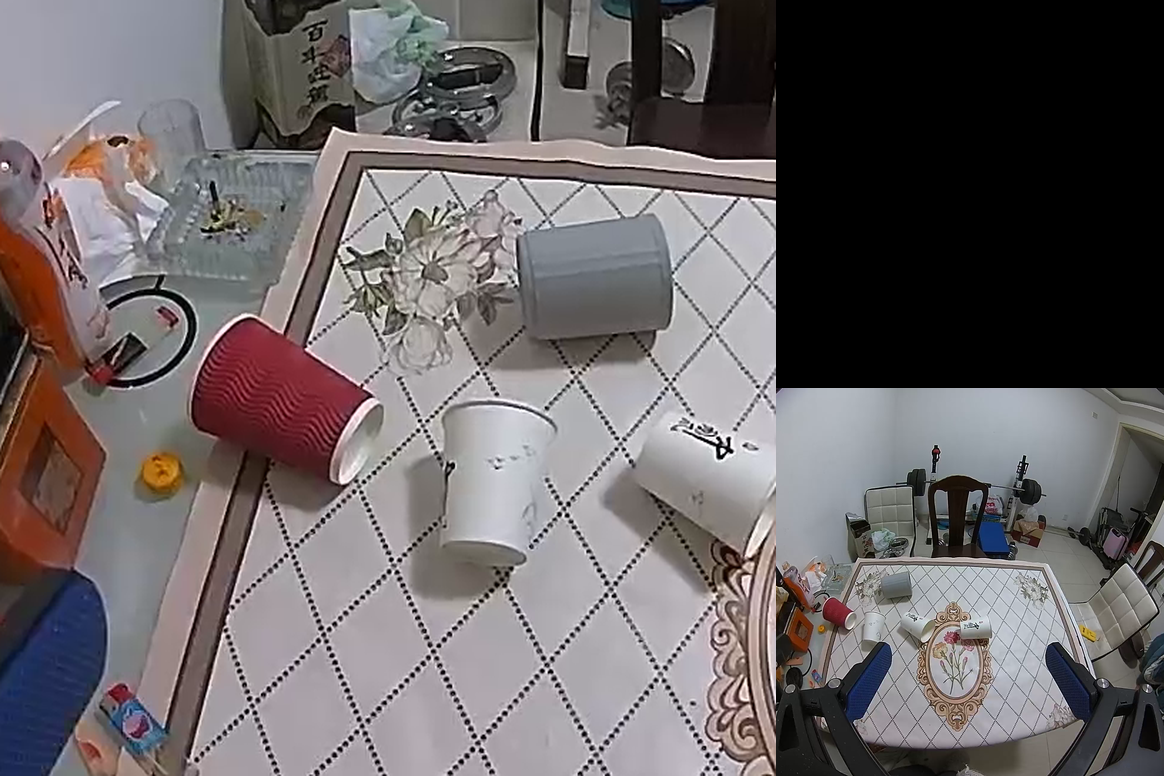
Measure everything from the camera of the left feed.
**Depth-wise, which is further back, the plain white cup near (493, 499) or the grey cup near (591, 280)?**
The grey cup.

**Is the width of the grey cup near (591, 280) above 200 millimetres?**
No.

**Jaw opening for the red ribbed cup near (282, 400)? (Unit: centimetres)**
~7 centimetres.

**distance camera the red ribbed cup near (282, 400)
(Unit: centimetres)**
~55 centimetres.

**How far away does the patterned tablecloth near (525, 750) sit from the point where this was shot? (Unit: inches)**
~18 inches.

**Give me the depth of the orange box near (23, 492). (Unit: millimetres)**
~495 millimetres.

